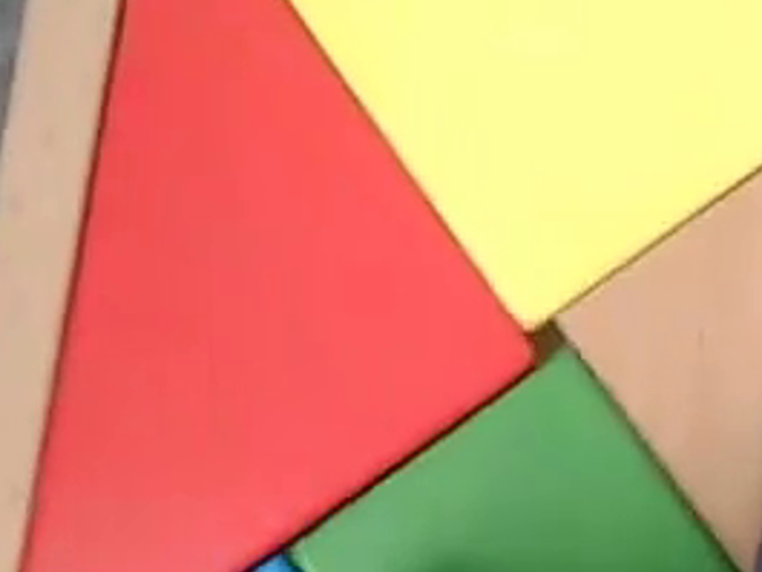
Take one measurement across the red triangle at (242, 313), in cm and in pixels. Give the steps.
True size ≈ 4.9 cm
Edges: (73, 282), (526, 365)
Apparent size = sqrt((526 - 73)^2 + (365 - 282)^2) = 461 px
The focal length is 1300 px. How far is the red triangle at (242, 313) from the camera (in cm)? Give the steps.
Depth = focal length * true size / apparent size = 1300 * 4.9 / 461 = 13.8 cm
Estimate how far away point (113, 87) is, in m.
0.140
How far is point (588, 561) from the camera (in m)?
0.132
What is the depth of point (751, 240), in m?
0.132
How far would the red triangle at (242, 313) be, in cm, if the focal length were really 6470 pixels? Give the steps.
Depth = focal length * true size / apparent size = 6470 * 4.9 / 461 = 68.8 cm
